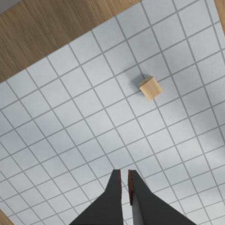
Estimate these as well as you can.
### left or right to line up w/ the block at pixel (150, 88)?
Right.

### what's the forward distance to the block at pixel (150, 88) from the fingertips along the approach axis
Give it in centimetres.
Around 24.3 centimetres.

